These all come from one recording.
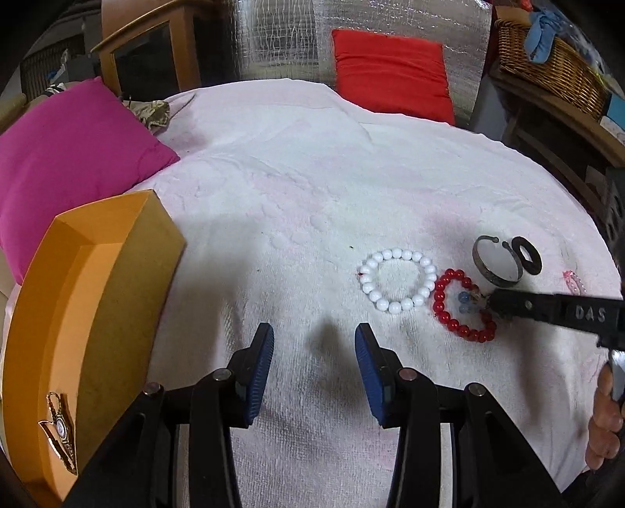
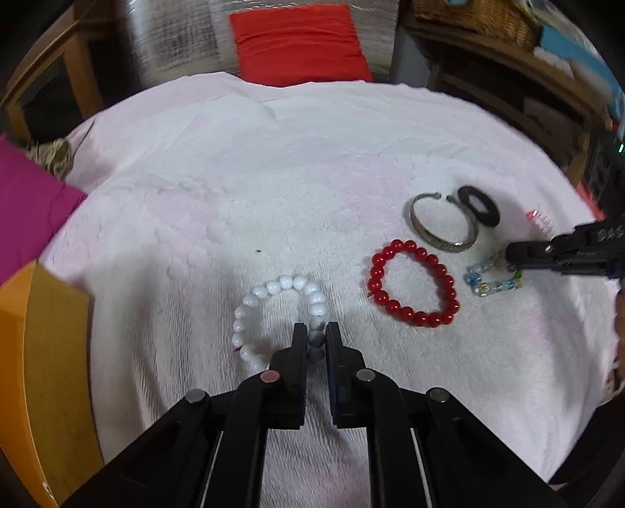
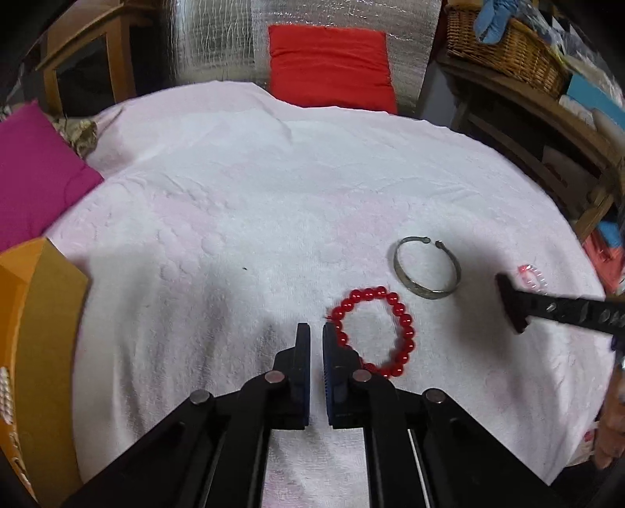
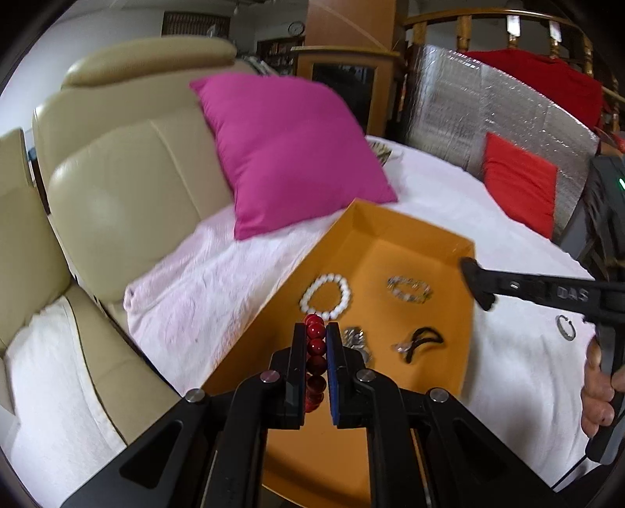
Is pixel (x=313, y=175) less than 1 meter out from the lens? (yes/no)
yes

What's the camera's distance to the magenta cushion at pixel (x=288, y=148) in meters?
0.358 meters

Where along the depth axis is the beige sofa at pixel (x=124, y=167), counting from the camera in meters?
0.280 meters

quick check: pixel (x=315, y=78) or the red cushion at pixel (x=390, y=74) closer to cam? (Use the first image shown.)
the red cushion at pixel (x=390, y=74)

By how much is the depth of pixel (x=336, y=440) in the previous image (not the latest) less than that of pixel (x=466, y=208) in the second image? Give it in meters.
0.069 meters

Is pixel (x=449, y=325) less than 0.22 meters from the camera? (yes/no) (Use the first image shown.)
yes

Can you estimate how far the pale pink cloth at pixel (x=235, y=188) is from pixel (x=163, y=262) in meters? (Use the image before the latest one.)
0.111 meters

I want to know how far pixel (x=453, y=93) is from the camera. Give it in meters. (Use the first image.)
0.657 meters

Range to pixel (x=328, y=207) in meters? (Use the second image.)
0.185 meters

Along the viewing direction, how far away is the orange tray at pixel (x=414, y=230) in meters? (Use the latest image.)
0.341 meters

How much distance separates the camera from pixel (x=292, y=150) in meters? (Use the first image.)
0.331 meters

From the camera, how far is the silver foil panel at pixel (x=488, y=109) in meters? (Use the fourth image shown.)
0.667 meters

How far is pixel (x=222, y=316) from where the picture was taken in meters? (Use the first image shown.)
0.160 meters

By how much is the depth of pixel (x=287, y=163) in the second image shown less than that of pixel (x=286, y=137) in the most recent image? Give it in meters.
0.140 meters

